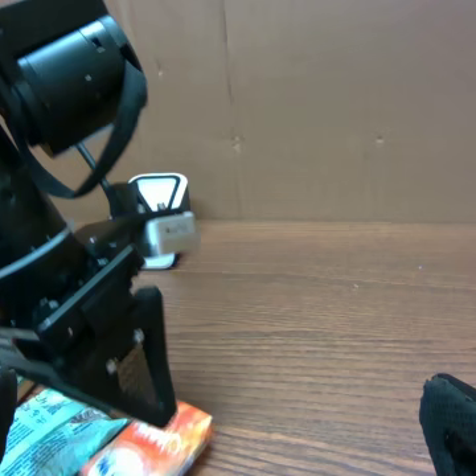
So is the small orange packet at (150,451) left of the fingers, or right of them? left
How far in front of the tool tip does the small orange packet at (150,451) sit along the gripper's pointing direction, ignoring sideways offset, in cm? approximately 11.4 cm
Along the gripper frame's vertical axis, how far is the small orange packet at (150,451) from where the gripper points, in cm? 16.1 cm down
